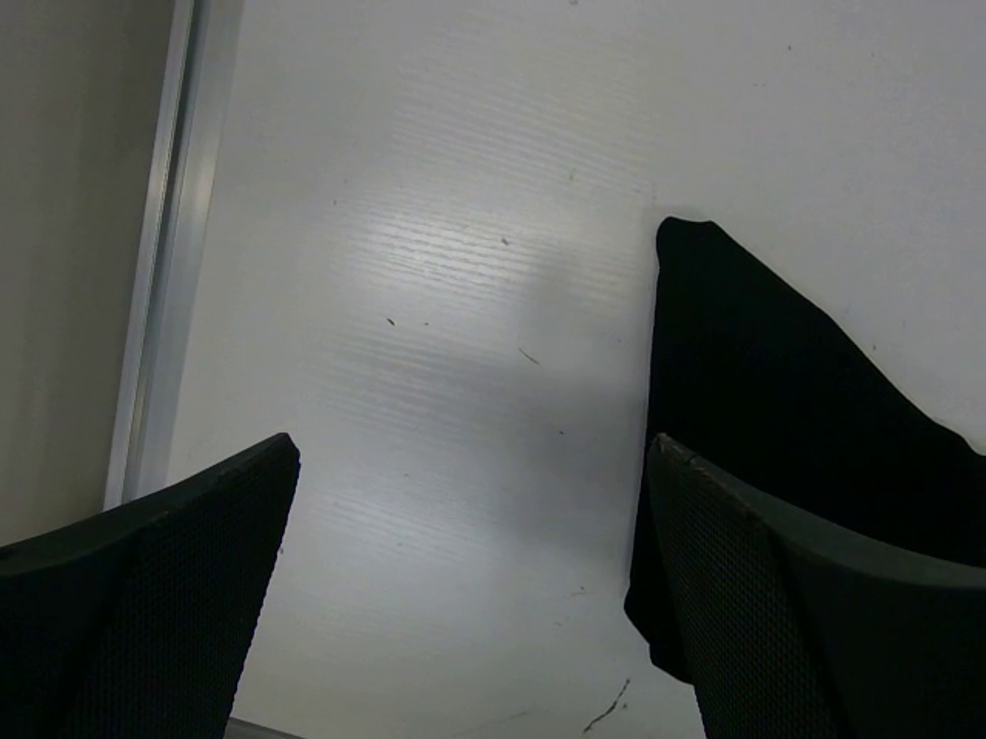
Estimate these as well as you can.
end effector tip to the fabric at (761, 385) distance - 0.197 metres.
